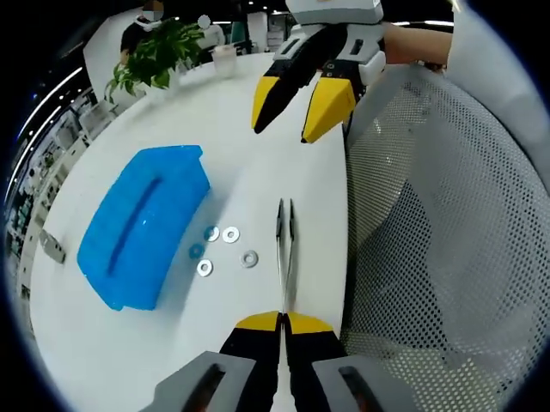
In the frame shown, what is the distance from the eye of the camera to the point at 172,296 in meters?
0.13

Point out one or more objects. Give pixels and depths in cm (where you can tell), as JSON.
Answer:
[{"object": "thin steel tweezers", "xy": [279, 233], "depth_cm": 15.9}, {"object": "container", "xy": [141, 228]}]

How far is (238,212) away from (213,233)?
0.106 ft

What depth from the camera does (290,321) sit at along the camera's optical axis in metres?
0.09

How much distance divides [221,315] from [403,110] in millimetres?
301

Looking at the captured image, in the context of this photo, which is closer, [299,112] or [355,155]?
[355,155]

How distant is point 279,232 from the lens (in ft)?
0.52

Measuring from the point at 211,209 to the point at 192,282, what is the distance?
7.7cm

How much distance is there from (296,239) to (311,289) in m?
0.05

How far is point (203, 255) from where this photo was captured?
15.2cm

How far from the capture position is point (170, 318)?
0.12m

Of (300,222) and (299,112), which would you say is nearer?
(300,222)

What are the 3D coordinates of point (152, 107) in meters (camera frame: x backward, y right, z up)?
(-0.424, -0.488, 0.427)

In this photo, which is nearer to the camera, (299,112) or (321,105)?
(321,105)

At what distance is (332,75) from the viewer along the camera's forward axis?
3.20 inches

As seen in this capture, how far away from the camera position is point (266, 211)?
0.569ft

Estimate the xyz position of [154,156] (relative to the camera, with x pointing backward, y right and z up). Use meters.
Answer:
(-0.171, -0.164, 0.084)

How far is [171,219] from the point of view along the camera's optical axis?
13.8 centimetres
